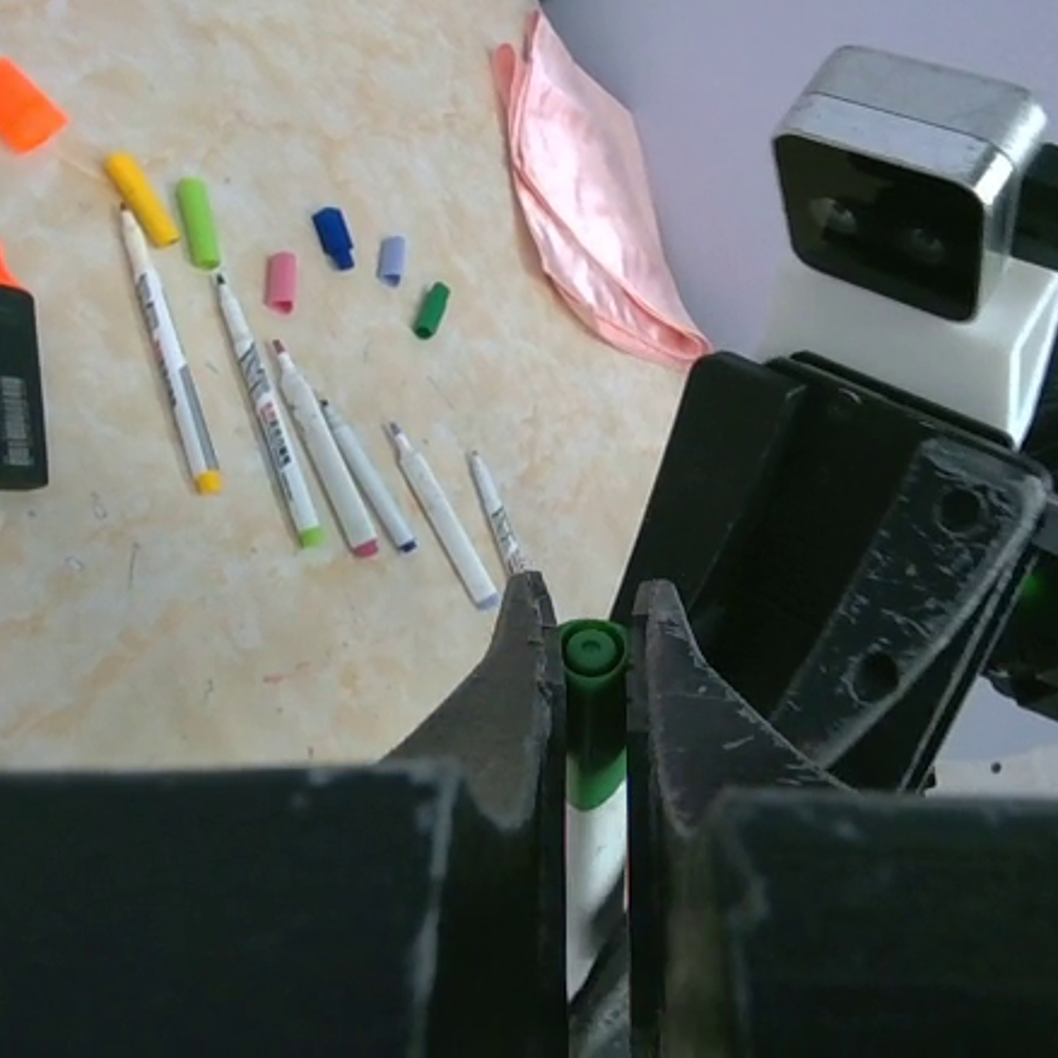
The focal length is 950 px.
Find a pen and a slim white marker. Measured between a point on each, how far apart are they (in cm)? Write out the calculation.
Pen: at (150, 292), depth ≈ 39.7 cm
Slim white marker: at (263, 396), depth ≈ 42.9 cm
Difference in the image plane ≈ 5.6 cm
Depth difference = 42.9 - 39.7 = 3.2 cm
Distance = √(difference in the image plane² + depth difference²) = √(5.6² + 3.2²) = 6.4 cm
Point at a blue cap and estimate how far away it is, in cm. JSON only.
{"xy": [328, 220], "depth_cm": 50.7}
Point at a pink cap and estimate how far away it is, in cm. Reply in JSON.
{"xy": [280, 263], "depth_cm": 46.9}
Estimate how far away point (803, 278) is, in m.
0.20
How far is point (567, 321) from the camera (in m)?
0.71
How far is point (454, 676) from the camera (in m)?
0.48
